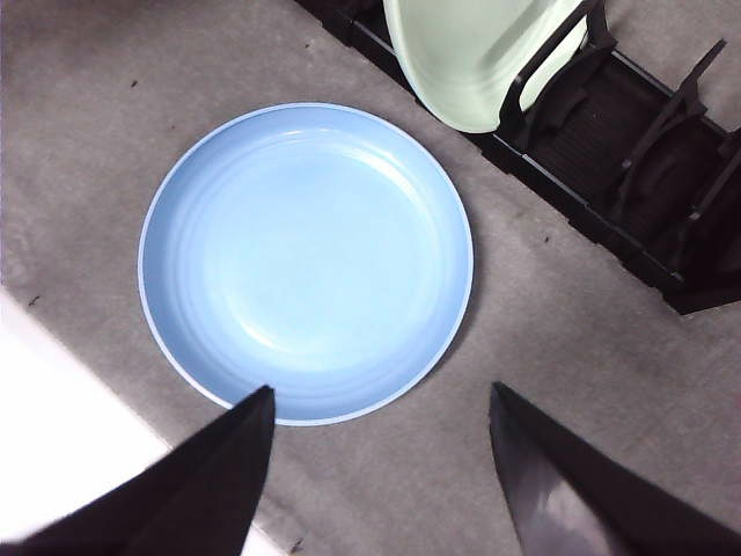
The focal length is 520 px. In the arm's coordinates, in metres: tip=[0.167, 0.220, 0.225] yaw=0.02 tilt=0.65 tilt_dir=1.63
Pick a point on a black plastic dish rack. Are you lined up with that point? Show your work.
Black plastic dish rack: pixel (610, 151)
Where the gripper would land if lowered vertically: (387, 416)
Error right in the image ≈ 0.152 m
Error up in the image ≈ 0.177 m
Image right, in the arm's axes = (cos(yaw), sin(yaw)) = (cos(0.02), sin(0.02)) = (1.000, 0.020)
Image up, in the arm's axes = (-sin(yaw), cos(yaw)) = (-0.020, 1.000)
Move = error right × image right + error up × image up = 0.152 × (1.000, 0.020) + 0.177 × (-0.020, 1.000) = (0.148, 0.180) m
Target = tip + move = (0.167, 0.220) + (0.148, 0.180) = (0.315, 0.400) m
Length of the move = √(0.148² + 0.180²) = 0.233 m
Lined up (within 0.02 m)? 0.233 ≥ 0.02, so no
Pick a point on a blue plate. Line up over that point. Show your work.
Blue plate: pixel (307, 254)
Where the gripper would land if lowered vertically: (387, 416)
Error right in the image ≈ -0.052 m
Error up in the image ≈ 0.101 m
Image right, in the arm's axes = (cos(yaw), sin(yaw)) = (cos(0.02), sin(0.02)) = (1.000, 0.020)
Image up, in the arm's axes = (-sin(yaw), cos(yaw)) = (-0.020, 1.000)
Move = error right × image right + error up × image up = -0.052 × (1.000, 0.020) + 0.101 × (-0.020, 1.000) = (-0.054, 0.100) m
Target = tip + move = (0.167, 0.220) + (-0.054, 0.100) = (0.113, 0.320) m
Length of the move = √((-0.054)² + 0.100²) = 0.114 m
Already lined up (within 0.02 m)? 0.114 ≥ 0.02, so no
